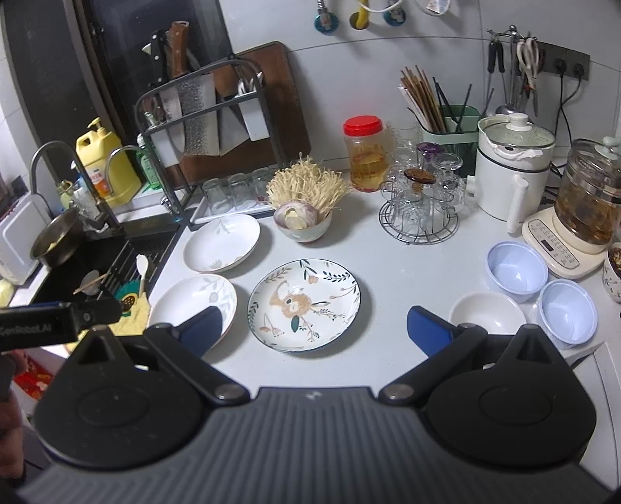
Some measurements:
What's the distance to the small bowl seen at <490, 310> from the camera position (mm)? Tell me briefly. Looks like 370 mm.
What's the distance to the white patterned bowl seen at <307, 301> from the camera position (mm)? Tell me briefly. Looks like 473 mm.
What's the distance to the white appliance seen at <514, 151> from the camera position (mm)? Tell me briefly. Looks like 417 mm.
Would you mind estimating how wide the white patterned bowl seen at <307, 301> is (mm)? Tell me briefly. The white patterned bowl seen at <307, 301>: about 186 mm.
